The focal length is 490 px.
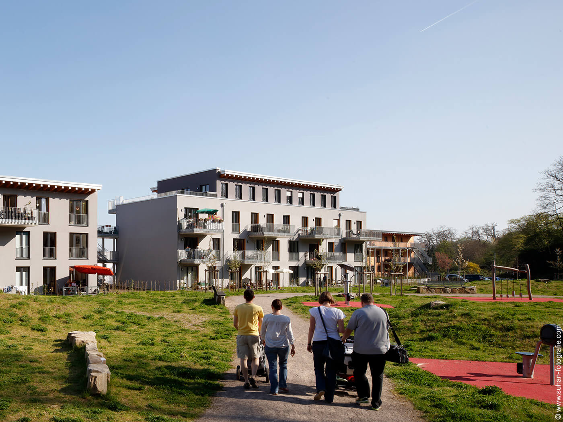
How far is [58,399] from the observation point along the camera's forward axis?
316 inches

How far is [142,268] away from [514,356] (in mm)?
36602

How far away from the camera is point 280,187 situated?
51.9 metres

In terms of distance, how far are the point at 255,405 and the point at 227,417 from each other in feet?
2.25

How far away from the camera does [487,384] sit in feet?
33.6

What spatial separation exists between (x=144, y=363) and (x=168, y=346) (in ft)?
8.21

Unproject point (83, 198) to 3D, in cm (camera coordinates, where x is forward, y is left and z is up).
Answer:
(3759, 1536, 98)

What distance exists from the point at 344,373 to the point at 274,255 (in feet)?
132

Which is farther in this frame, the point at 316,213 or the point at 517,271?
the point at 316,213

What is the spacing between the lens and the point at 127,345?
536 inches

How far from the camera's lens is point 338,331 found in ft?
26.7

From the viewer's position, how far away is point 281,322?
8617mm

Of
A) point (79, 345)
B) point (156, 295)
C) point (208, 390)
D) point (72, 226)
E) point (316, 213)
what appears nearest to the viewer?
point (208, 390)

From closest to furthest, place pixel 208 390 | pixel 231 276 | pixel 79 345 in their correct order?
pixel 208 390, pixel 79 345, pixel 231 276

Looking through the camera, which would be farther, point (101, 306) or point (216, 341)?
point (101, 306)

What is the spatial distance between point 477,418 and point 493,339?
890cm

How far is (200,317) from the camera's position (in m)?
19.9

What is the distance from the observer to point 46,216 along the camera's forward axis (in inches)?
1416

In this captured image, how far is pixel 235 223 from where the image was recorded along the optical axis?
46.5 m

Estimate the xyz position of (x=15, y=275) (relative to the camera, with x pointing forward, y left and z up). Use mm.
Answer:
(34469, 18849, -4552)

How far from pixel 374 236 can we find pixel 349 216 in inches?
146

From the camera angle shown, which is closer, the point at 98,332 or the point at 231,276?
the point at 98,332

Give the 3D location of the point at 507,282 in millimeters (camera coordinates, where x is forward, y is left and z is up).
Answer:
(39250, -18247, -5801)
